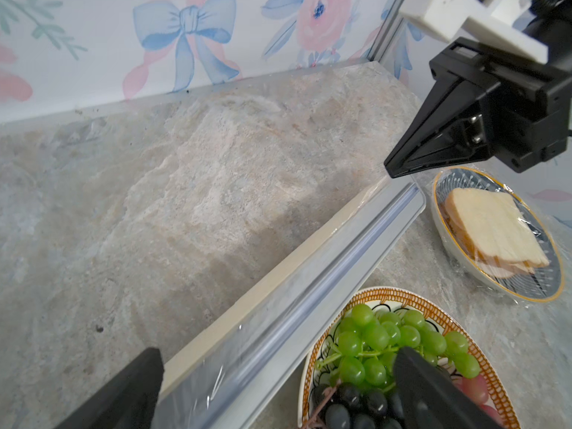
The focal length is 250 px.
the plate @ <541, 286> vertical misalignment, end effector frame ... down 13.5 cm
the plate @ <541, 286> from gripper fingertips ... 41.2 cm
